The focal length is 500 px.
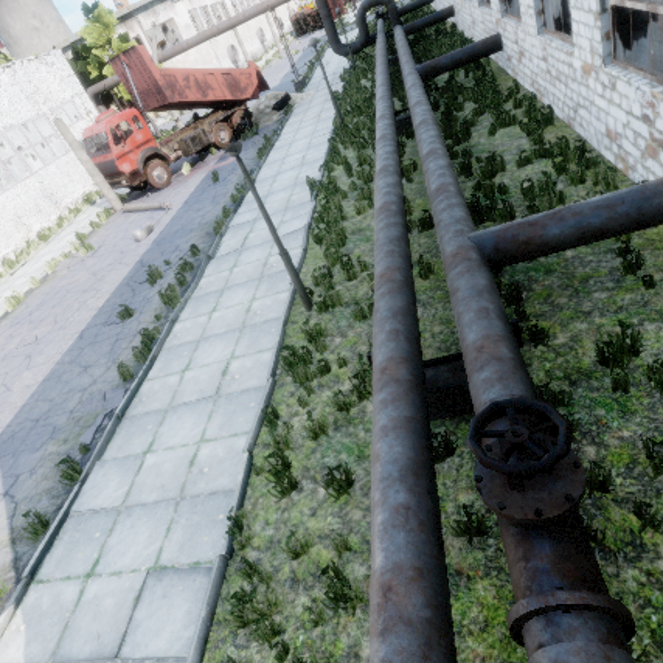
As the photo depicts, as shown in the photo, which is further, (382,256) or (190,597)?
(382,256)

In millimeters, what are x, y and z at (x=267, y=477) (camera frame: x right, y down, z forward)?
(-868, 1931, 6615)

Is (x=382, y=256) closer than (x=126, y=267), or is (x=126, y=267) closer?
(x=382, y=256)

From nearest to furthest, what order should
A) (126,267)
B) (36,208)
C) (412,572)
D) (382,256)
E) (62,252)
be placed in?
(412,572) → (382,256) → (126,267) → (62,252) → (36,208)

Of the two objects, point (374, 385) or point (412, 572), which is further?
point (374, 385)

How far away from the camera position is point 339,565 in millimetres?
5286

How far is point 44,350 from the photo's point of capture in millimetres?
13043

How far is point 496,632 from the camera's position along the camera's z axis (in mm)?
4327

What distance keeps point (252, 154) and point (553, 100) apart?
1365 cm

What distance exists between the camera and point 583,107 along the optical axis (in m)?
10.7

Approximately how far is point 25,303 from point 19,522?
11.9m

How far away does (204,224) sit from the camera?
16.7 meters

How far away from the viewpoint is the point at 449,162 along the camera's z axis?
980 cm

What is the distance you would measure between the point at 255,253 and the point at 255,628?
941 cm

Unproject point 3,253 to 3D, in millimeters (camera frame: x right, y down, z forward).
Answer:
(-15965, -3793, 23302)

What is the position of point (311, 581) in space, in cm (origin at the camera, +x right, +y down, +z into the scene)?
(-23, 261, 526)

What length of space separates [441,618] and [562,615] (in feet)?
2.53

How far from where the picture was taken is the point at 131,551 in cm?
643

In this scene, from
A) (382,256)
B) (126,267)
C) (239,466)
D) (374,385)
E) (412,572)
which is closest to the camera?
(412,572)

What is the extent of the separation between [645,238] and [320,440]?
5.75m

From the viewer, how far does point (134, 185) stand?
22516 millimetres

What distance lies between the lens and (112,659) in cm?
532

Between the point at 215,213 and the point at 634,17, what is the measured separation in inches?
498
